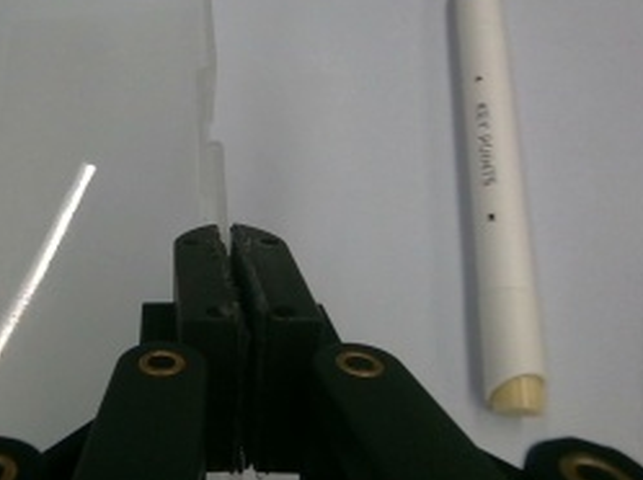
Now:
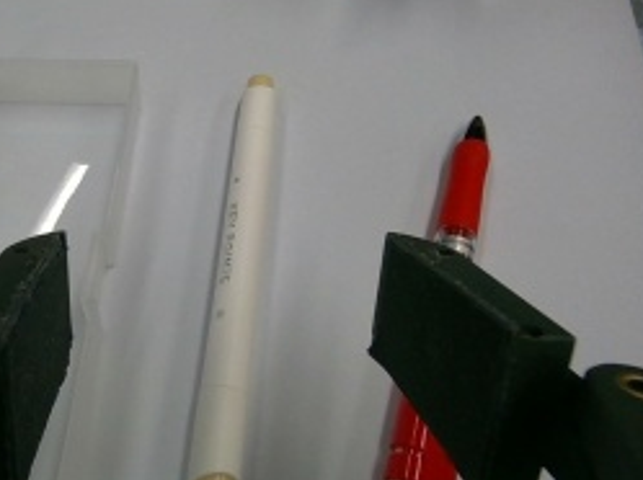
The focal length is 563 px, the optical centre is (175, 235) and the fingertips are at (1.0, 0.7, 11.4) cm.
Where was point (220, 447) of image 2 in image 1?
[522, 349]
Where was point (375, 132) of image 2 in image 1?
[613, 24]
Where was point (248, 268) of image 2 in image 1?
[513, 170]
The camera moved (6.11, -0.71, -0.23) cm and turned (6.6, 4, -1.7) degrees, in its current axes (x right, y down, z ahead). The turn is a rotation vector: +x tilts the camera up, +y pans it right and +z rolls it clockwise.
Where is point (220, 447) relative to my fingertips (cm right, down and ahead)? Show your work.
In image 1: (522, 349)
Lens distortion: small
With the camera's turn undone = (522, 349) rotated by (-6.6, -4, 1.7) degrees = (475, 422)
Parallax in x = 475 - 220 = 255 px
Pixels from centre = 475 - 175 = 300 px
Depth = (focal length · move right - pixels from centre · move ahead) / parallax = (563 · 6.11 - 300 · (-0.23)) / 255 = (3439.93 - (-69)) / 255 = 3508.93 / 255 = 13.8 cm
Right of the camera = (x - centre x) · depth / focal length = (220 - 175) · 13.8 / 563 = 1.1 cm
Down from the camera = (y - centre y) · depth / focal length = (447 - 235) · 13.8 / 563 = 5.2 cm
From the fingertips = (right, down, depth) - fingertips = (1.1, 5.2, 13.8) - (1.0, 0.7, 11.4) = (0.1, 4.5, 2.4) cm
Between the fingers? no
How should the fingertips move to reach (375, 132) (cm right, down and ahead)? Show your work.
In image 1: (613, 24)
Lens distortion: small
With the camera's turn undone = (613, 24) rotated by (-6.6, -4, 1.7) degrees = (545, 115)
Parallax in x = 545 - 375 = 170 px
Pixels from centre = 545 - 175 = 370 px
Depth = (focal length · move right - pixels from centre · move ahead) / parallax = (563 · 6.11 - 370 · (-0.23)) / 170 = (3439.93 - (-85.1)) / 170 = 3525.03 / 170 = 20.7 cm
Right of the camera = (x - centre x) · depth / focal length = (375 - 175) · 20.7 / 563 = 7.4 cm
Down from the camera = (y - centre y) · depth / focal length = (132 - 235) · 20.7 / 563 = -3.8 cm
From the fingertips = (right, down, depth) - fingertips = (7.4, -3.8, 20.7) - (1.0, 0.7, 11.4) = (6.4, -4.5, 9.3) cm
Between the fingers? no
